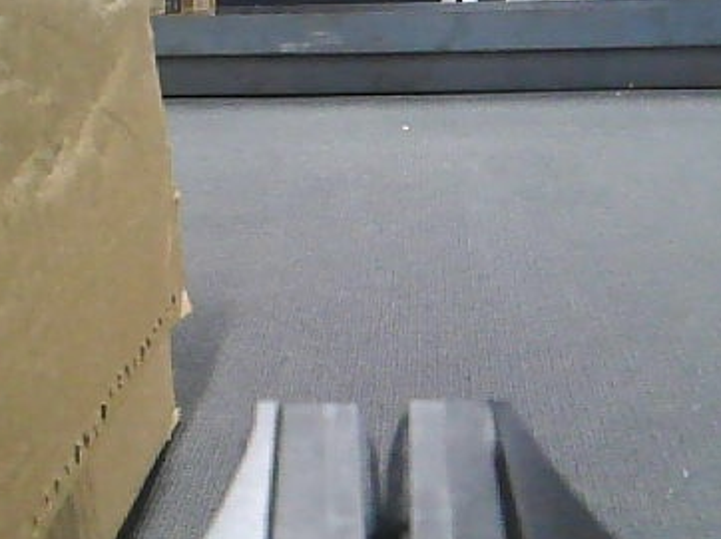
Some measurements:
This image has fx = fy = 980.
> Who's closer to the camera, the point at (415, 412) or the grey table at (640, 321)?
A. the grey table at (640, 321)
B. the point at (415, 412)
B. the point at (415, 412)
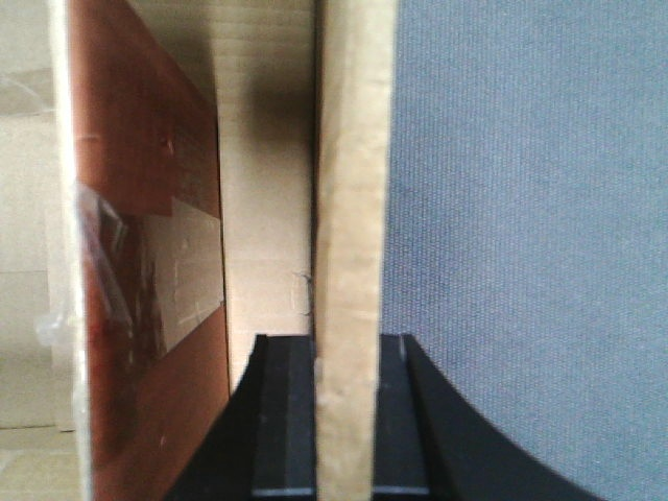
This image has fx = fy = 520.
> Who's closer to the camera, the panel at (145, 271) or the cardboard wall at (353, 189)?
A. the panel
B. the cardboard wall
B. the cardboard wall
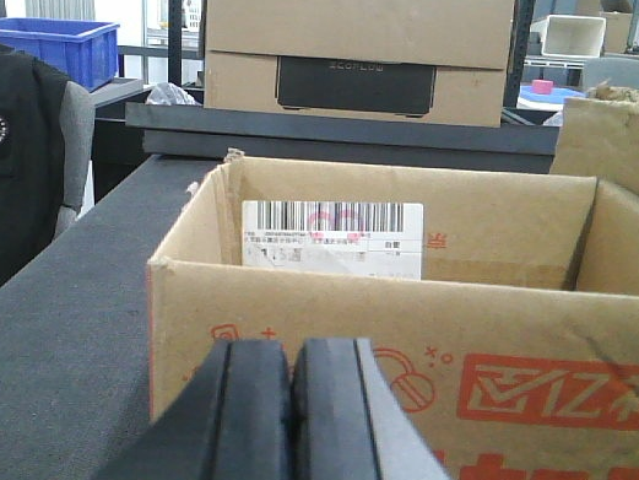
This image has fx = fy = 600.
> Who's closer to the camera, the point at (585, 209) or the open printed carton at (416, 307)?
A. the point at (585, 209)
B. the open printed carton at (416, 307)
B. the open printed carton at (416, 307)
